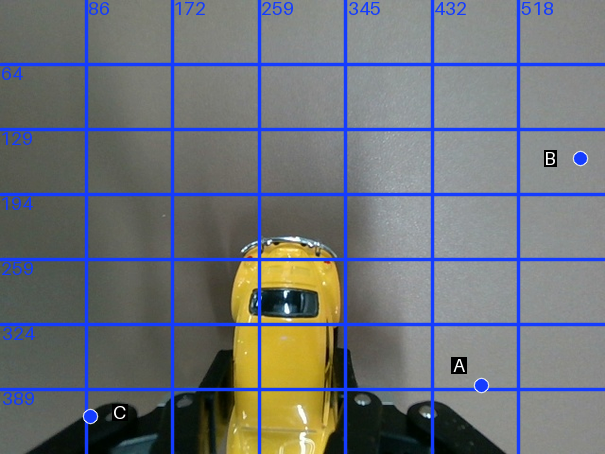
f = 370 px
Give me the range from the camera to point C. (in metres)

0.106

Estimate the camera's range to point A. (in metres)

0.168

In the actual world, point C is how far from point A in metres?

0.158

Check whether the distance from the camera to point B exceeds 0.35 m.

No

